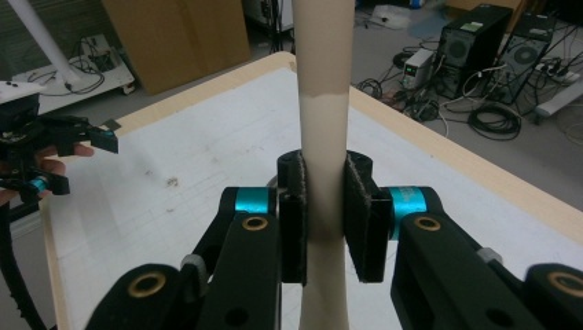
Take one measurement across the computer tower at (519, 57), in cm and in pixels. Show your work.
Physical size ≈ 16.6 cm
Endpoints: (503, 48), (536, 66)
Apparent size = √((536 − 503)² + (66 − 48)²) = 38 px
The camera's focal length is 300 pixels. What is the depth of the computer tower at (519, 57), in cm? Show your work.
Depth = focal length × physical size / apparent size = 300 × 16.6 / 38 = 131.1 cm
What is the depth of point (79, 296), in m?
0.35
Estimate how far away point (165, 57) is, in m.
1.83
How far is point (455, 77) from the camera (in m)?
1.54
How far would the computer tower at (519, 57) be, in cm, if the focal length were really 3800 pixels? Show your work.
Depth = focal length × physical size / apparent size = 3800 × 16.6 / 38 = 1660.0 cm
